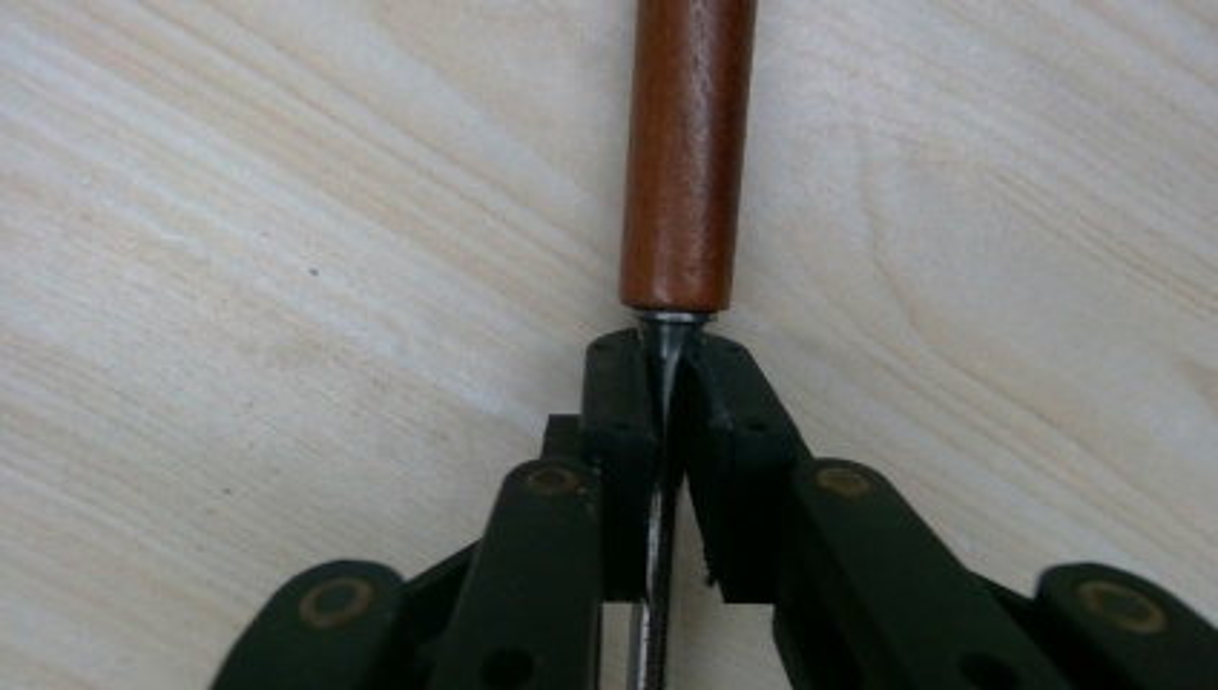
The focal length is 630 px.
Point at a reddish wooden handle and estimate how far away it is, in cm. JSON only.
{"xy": [696, 33], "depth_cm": 7.5}
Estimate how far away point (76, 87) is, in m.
0.104
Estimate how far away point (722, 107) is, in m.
0.077
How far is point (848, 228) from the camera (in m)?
0.110
